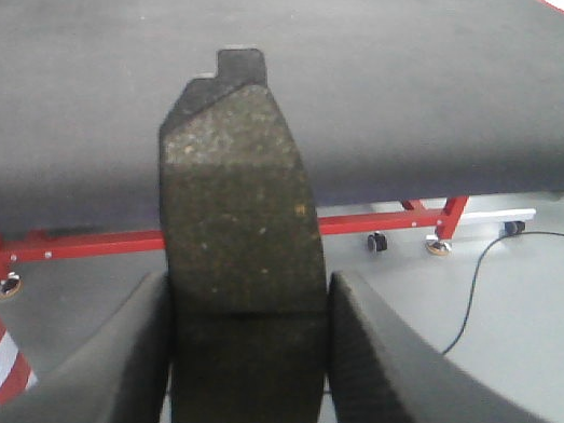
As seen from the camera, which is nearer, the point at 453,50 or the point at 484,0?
the point at 453,50

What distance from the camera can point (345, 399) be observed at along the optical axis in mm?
111

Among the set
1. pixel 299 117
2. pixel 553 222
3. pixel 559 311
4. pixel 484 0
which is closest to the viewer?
pixel 299 117

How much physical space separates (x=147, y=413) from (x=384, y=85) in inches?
28.31

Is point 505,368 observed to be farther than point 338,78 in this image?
Yes

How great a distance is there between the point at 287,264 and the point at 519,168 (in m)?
0.655

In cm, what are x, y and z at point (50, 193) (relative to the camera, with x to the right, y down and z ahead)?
(-24.7, -1.9, 55.7)

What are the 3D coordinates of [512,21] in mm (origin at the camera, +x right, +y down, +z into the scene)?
(436, -361, 1017)

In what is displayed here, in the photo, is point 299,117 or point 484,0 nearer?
point 299,117

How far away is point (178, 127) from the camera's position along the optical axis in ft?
0.364

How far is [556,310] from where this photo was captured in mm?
1657

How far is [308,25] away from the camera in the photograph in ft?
3.020

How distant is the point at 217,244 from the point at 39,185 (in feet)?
1.680

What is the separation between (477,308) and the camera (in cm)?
162.8

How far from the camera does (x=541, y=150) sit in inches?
27.42

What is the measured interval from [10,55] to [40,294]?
2.972ft

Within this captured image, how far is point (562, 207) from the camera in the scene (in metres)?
2.053

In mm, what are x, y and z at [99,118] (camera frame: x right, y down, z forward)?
(-219, -112, 623)

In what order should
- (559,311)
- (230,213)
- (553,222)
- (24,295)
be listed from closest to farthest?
(230,213) → (24,295) → (559,311) → (553,222)

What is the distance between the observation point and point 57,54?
2.427 feet

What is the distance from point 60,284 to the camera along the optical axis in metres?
1.492

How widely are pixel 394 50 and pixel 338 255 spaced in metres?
0.950

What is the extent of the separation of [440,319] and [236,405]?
1559 millimetres
